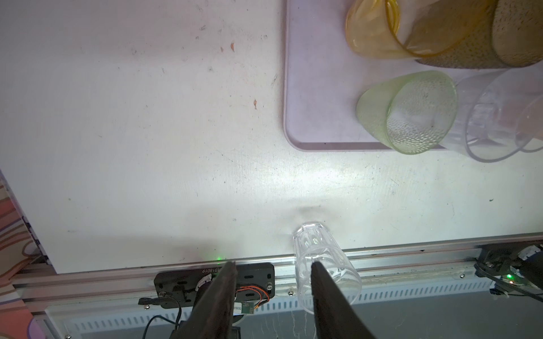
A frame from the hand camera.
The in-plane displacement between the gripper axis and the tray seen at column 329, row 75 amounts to seven centimetres right and eight centimetres up.
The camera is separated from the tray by twenty-three centimetres.
